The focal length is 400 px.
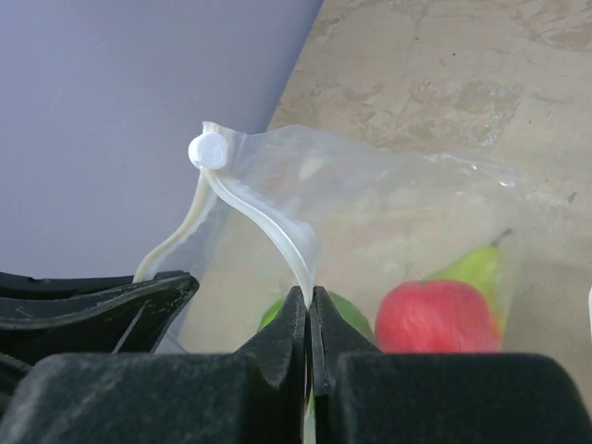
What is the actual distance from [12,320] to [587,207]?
0.422m

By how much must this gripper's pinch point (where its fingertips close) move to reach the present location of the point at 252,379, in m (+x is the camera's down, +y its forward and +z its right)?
(-0.014, -0.111, -0.009)

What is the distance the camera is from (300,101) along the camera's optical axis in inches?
26.07

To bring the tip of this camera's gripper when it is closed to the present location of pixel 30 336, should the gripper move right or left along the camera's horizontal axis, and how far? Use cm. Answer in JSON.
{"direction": "left", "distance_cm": 11.6}

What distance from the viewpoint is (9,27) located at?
1.529 ft

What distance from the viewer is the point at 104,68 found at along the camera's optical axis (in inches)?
21.22

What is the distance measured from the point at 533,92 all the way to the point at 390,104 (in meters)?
0.175

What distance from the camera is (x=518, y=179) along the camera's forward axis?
0.395 metres

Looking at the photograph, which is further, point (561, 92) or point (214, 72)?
point (214, 72)

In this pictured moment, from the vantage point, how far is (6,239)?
20.17 inches

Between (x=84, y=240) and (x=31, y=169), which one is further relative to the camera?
(x=84, y=240)

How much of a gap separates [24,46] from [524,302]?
23.87 inches

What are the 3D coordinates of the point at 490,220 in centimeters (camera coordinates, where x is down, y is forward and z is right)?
(-0.1, 39.4, 19.6)

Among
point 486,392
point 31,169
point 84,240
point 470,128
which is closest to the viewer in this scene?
point 486,392

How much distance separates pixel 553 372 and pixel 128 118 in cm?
61.9

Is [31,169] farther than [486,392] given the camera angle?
Yes

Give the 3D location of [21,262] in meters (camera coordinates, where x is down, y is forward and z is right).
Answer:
(0.052, 0.529, -0.354)

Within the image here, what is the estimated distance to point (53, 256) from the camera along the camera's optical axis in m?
0.552

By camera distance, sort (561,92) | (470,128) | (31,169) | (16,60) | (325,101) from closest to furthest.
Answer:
(561,92), (470,128), (16,60), (31,169), (325,101)

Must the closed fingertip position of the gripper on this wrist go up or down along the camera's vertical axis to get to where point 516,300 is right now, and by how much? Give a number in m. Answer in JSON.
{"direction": "down", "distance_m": 0.045}

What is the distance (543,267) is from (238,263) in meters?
0.427

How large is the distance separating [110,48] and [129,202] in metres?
0.209

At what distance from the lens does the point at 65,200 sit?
0.546 meters

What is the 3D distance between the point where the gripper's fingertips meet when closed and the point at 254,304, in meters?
0.453

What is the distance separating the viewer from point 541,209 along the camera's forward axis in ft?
1.222

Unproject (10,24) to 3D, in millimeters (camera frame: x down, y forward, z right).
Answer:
(-223, 466, -322)

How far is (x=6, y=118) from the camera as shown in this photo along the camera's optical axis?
1.587ft
